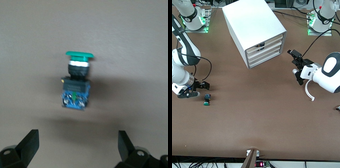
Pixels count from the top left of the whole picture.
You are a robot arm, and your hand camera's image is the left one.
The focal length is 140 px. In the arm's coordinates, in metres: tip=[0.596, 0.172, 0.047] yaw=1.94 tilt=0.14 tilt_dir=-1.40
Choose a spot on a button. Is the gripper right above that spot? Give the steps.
Button: at (77, 81)
Spot straight below the gripper: (86, 119)
Offset right in the image ≈ -0.007 m
Offset up in the image ≈ 0.062 m
Image right, in the arm's axes = (cos(yaw), sin(yaw)) = (cos(1.94), sin(1.94)) = (-0.361, 0.933)
Image up, in the arm's axes = (-sin(yaw), cos(yaw)) = (-0.933, -0.361)
Move = offset right * image right + offset up * image up = -0.007 * (-0.361, 0.933) + 0.062 * (-0.933, -0.361) = (-0.055, -0.029) m
Goal = tip + move = (0.596, 0.172) + (-0.055, -0.029) = (0.541, 0.143) m
Length of the move = sqrt((-0.055)^2 + (-0.029)^2) = 0.062 m
Lined up (within 0.02 m)? 0.062 >= 0.02, so no
